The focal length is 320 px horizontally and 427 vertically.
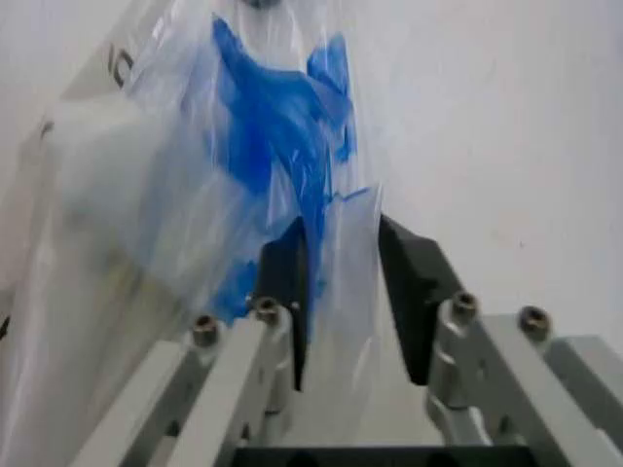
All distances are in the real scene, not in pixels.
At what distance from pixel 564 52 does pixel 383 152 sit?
0.128m

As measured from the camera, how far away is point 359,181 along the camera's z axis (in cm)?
23.5

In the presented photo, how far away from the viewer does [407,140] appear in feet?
0.753

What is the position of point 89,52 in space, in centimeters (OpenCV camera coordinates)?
(-17.8, -11.2, 25.4)

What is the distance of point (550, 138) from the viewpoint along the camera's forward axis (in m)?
0.217

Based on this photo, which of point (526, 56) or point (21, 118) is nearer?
point (526, 56)

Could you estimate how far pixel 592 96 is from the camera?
0.693ft

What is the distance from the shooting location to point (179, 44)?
0.211 meters

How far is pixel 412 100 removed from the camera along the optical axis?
0.226 meters

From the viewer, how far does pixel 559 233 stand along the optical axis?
22.3cm

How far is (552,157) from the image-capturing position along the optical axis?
0.218 m

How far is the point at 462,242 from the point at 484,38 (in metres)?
0.108

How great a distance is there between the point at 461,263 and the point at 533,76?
10.7cm

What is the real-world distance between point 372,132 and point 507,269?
124 millimetres

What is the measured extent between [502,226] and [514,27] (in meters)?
0.102

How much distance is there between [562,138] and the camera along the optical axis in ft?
0.709

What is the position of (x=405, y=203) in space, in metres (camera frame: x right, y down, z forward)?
(0.072, -0.018, 0.234)

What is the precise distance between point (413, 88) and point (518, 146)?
0.080m

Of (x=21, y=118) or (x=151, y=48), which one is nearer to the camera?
(x=151, y=48)

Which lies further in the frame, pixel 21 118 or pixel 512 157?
pixel 21 118

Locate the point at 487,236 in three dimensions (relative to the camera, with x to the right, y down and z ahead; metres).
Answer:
(0.130, 0.001, 0.229)
